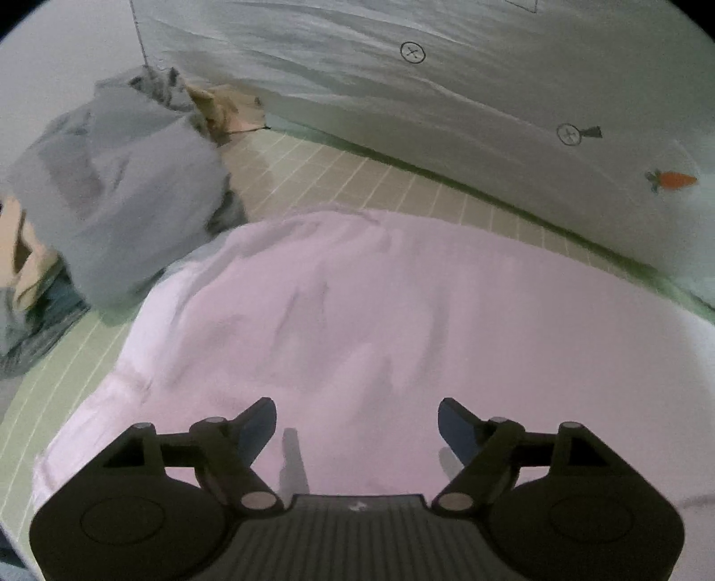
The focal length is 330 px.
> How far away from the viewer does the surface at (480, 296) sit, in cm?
29.2
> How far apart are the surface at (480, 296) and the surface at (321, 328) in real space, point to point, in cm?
14.6
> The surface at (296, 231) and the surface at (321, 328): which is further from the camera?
surface at (296, 231)
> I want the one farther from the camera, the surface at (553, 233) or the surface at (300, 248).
surface at (553, 233)
